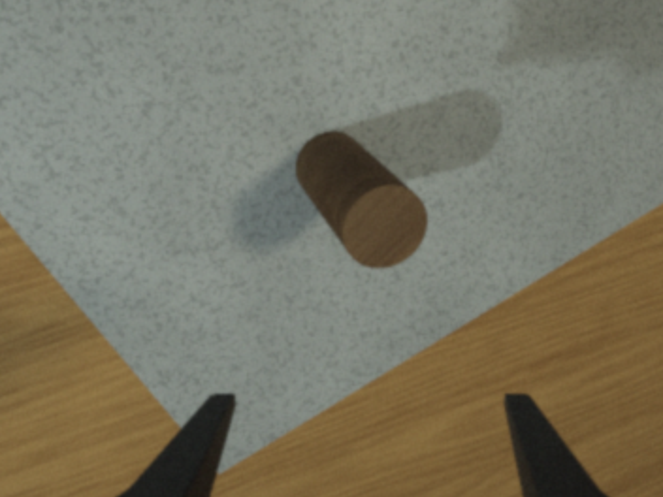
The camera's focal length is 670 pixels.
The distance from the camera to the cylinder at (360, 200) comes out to twenty-seven centimetres.
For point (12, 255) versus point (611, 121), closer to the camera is point (12, 255).
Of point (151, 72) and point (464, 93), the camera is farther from point (464, 93).
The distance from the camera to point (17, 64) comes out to twenty-nine centimetres.
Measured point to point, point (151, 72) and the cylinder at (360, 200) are twelve centimetres apart.
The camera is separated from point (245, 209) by thirty-four centimetres.
